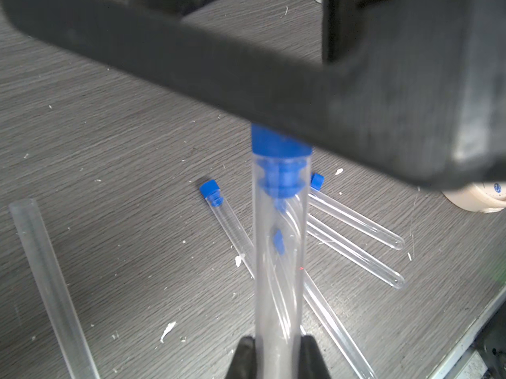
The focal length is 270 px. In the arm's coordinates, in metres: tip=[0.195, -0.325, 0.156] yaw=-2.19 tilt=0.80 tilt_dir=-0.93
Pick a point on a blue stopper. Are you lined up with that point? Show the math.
Blue stopper: at (210, 190)
Where the gripper would land, going straight down: (270, 353)
Error right in the image ≈ -0.015 m
Error up in the image ≈ 0.096 m
Image right, in the arm's axes = (cos(yaw), sin(yaw)) = (cos(-2.19), sin(-2.19)) = (-0.580, -0.814)
Image up, in the arm's axes = (-sin(yaw), cos(yaw)) = (0.814, -0.580)
Move = error right × image right + error up × image up = -0.015 × (-0.580, -0.814) + 0.096 × (0.814, -0.580) = (0.087, -0.043) m
Target = tip + move = (0.195, -0.325) + (0.087, -0.043) = (0.282, -0.368) m
Length of the move = √(0.087² + (-0.043)²) = 0.097 m
Lined up (within 0.02 m)? 0.097 ≥ 0.02, so no
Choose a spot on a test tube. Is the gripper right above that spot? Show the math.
Test tube: at (26, 213)
Where the gripper would land, going straight down: (270, 353)
Error right in the image ≈ -0.145 m
Error up in the image ≈ 0.070 m
Image right, in the arm's axes = (cos(yaw), sin(yaw)) = (cos(-2.19), sin(-2.19)) = (-0.580, -0.814)
Image up, in the arm's axes = (-sin(yaw), cos(yaw)) = (0.814, -0.580)
Move = error right × image right + error up × image up = -0.145 × (-0.580, -0.814) + 0.070 × (0.814, -0.580) = (0.141, 0.077) m
Target = tip + move = (0.195, -0.325) + (0.141, 0.077) = (0.336, -0.248) m
Length of the move = √(0.141² + 0.077²) = 0.161 m
Lined up (within 0.02 m)? 0.161 ≥ 0.02, so no
